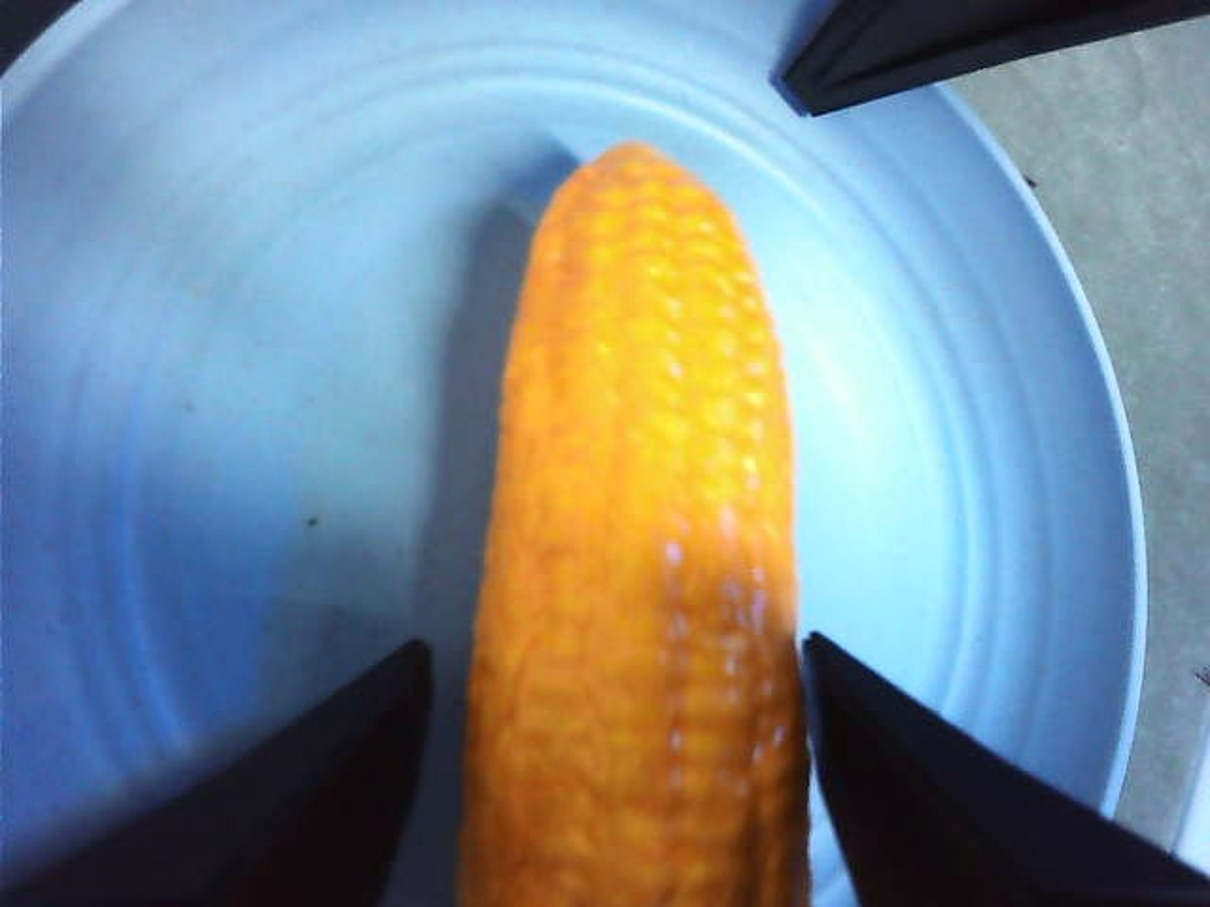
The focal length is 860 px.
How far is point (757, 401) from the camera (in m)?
0.127
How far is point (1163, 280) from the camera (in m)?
0.295
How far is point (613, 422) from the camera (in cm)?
11.7
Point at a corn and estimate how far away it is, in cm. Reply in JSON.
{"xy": [632, 531], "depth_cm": 11.1}
